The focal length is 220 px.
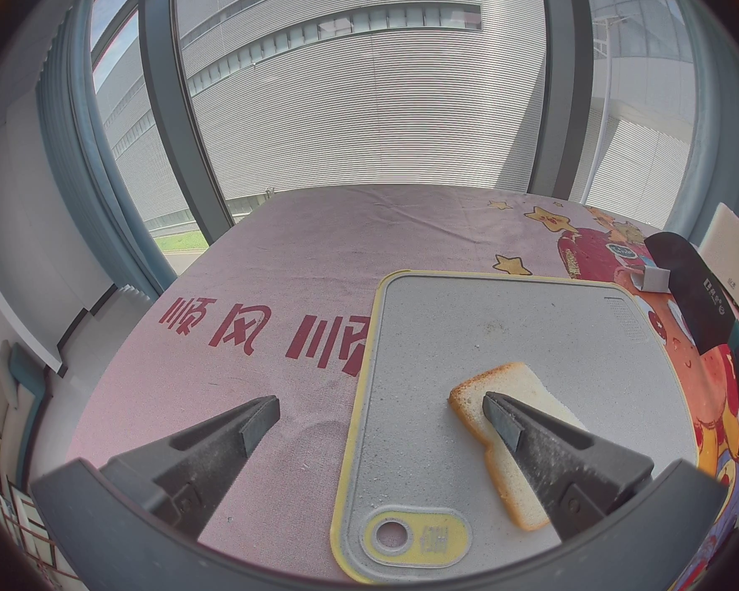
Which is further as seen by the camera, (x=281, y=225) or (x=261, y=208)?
(x=261, y=208)

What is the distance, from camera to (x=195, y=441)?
50mm

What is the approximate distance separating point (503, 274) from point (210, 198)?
1.238 m

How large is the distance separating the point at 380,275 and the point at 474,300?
0.080m

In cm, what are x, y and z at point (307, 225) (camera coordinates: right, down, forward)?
(-8.3, -9.3, 28.1)

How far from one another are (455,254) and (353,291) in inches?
4.14

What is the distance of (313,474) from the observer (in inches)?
3.43

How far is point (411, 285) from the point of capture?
17.3cm

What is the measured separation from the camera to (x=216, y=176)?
2.798 feet

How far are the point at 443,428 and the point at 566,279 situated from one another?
0.592 ft

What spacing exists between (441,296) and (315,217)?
219mm

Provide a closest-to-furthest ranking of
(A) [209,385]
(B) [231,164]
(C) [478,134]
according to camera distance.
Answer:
(A) [209,385] → (C) [478,134] → (B) [231,164]

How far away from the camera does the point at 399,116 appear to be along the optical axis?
545 mm

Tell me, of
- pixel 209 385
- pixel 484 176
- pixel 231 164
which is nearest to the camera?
pixel 209 385

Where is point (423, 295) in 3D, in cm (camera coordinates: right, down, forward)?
(4.1, 0.0, 16.4)

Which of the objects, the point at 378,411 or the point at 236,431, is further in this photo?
the point at 378,411

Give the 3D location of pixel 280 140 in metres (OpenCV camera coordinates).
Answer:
(-0.332, -0.578, 0.681)

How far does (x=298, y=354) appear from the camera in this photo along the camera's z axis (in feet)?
0.457

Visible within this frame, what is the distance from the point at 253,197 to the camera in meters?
0.894

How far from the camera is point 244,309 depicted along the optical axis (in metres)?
0.176

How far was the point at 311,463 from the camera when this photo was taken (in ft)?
0.299

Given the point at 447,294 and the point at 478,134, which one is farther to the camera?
the point at 478,134

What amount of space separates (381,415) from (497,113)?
2.564 ft
